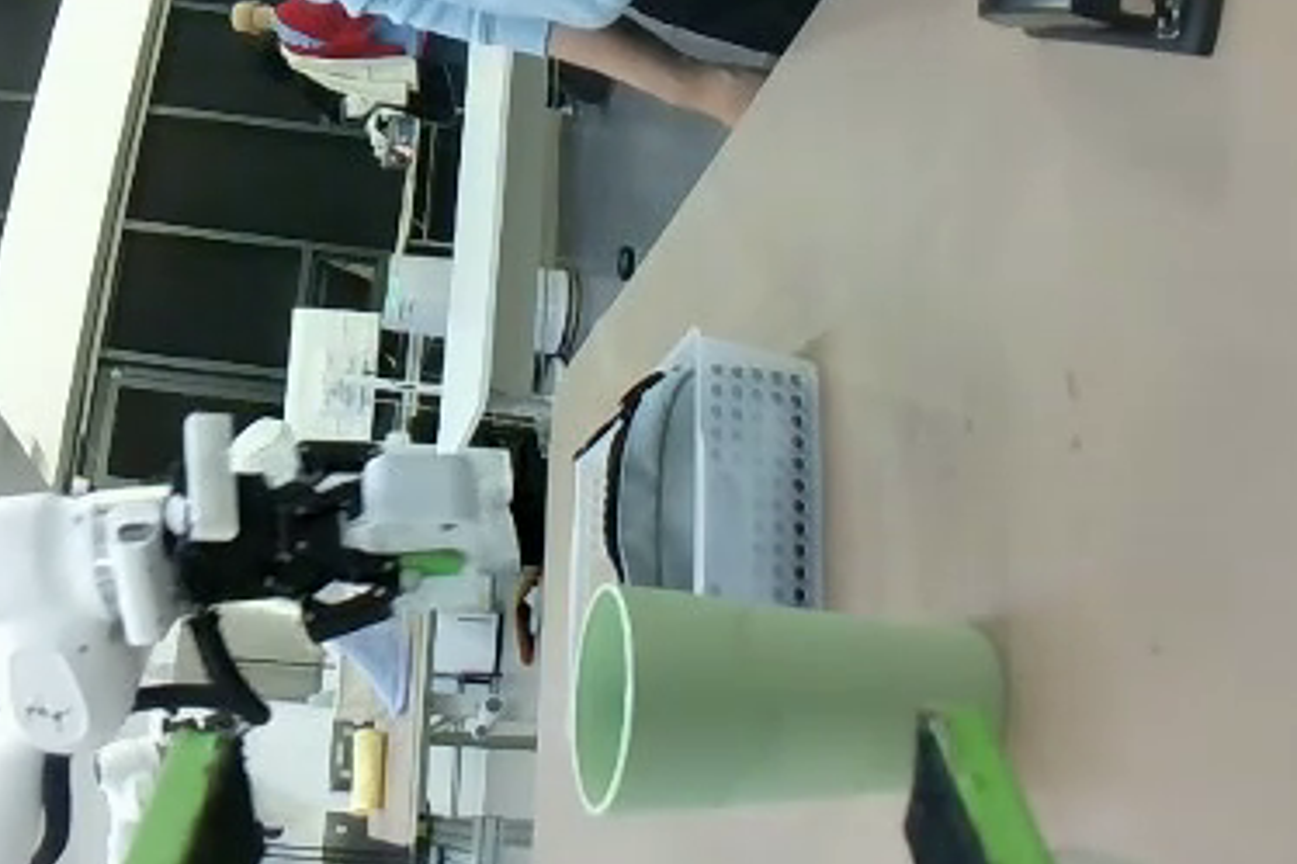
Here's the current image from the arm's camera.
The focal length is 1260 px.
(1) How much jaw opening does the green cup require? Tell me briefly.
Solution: Around 7.2 centimetres, I'd say.
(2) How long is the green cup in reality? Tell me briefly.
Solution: Around 17.1 centimetres long.
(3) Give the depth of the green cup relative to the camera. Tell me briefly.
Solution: About 42.5 centimetres.
